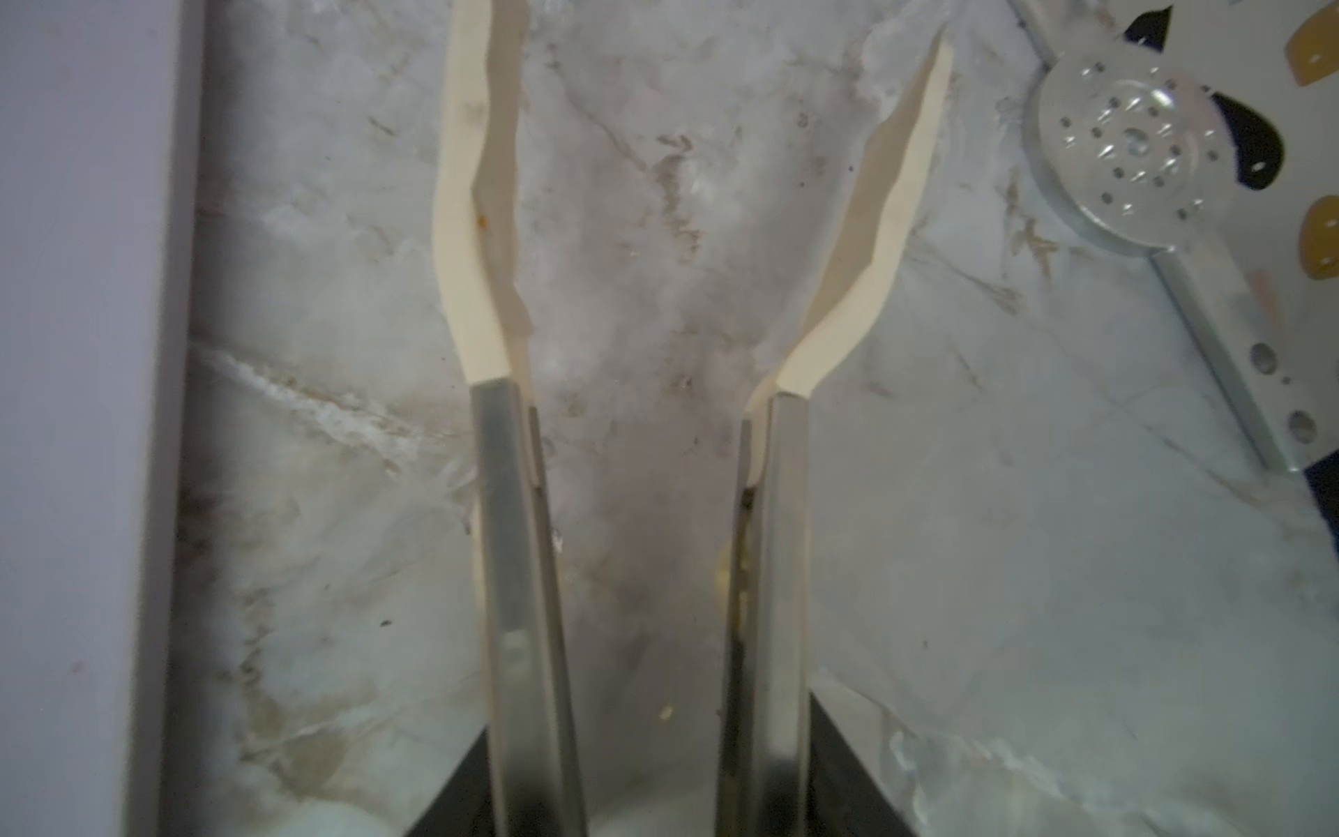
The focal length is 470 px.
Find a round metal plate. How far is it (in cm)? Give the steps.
Position in the image: (1137, 152)
Endpoints: (1076, 49), (1181, 243)
Apparent span = √((1181 - 1076)² + (243 - 49)²) = 221 px
Actual span ≈ 6.5 cm
Distance = focal length × actual span / apparent span = 470 × 6.5 / 221 = 13.8 cm
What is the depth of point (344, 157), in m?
0.122
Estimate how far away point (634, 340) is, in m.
0.122
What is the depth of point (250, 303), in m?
0.113
